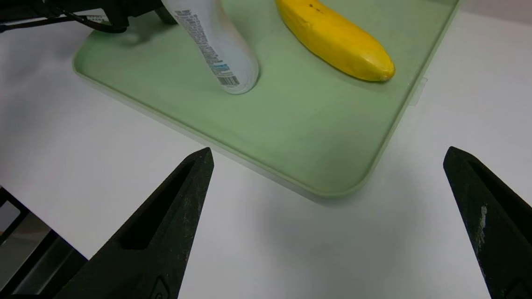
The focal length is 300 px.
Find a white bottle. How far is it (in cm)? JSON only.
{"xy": [217, 44], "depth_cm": 23.9}
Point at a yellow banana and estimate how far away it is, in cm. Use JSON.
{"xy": [334, 39], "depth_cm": 25.6}
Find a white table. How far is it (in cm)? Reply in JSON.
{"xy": [490, 107], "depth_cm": 24.3}
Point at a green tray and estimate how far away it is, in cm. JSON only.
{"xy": [303, 135], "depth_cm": 26.6}
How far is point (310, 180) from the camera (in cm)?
24.9
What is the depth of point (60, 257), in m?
0.406
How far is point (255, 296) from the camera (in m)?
0.227
